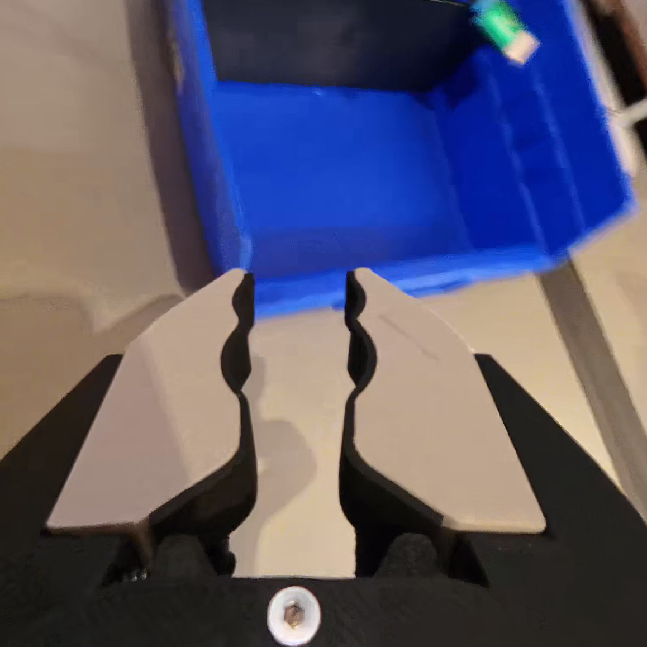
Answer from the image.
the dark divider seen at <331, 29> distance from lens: 241 millimetres
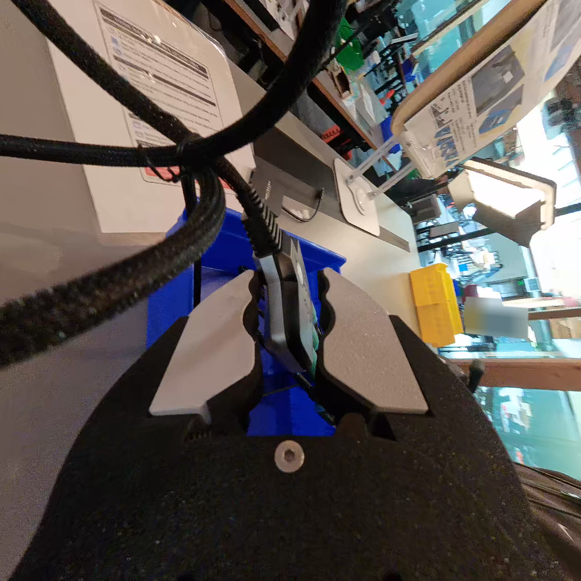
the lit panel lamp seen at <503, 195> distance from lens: 783 millimetres
